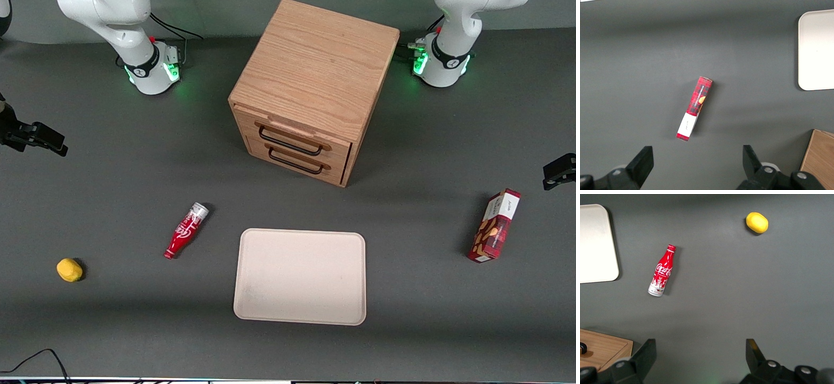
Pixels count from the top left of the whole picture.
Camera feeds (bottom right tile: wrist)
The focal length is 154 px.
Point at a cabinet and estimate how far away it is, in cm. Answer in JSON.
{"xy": [604, 350], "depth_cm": 53.7}
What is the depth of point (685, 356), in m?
0.649
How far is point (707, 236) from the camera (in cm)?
55.9
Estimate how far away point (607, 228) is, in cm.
54.7
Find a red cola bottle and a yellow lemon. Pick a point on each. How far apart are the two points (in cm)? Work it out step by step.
Red cola bottle: at (662, 276), depth ≈ 54.3 cm
Yellow lemon: at (756, 222), depth ≈ 51.8 cm
Difference in the image plane ≈ 37.7 cm
Depth difference = 54.3 - 51.8 = 2.5 cm
Distance = √(difference in the image plane² + depth difference²) = √(37.7² + 2.5²) = 37.8 cm
